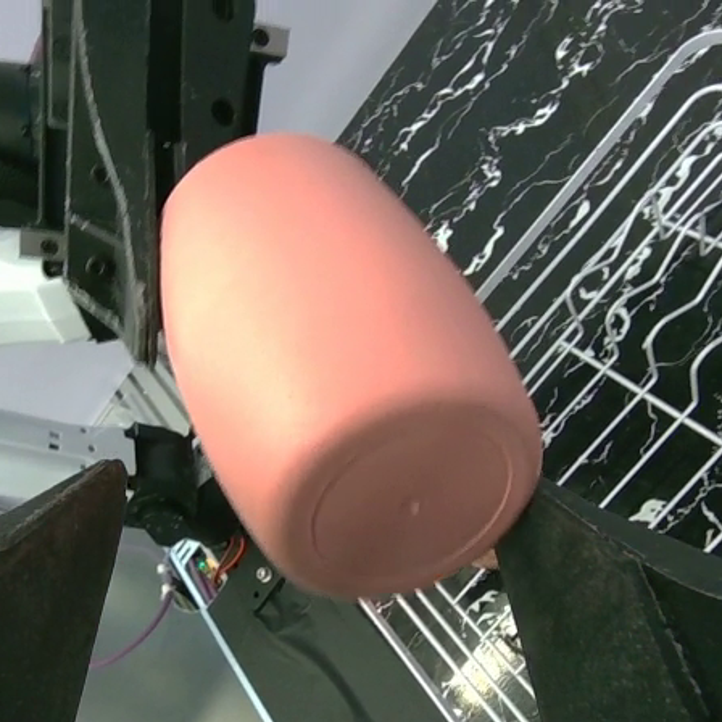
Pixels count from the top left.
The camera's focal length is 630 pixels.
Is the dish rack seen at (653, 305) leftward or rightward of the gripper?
Right, I think.
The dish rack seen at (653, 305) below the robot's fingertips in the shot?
No.
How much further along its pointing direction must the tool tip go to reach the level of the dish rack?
The dish rack: 0.26 m.
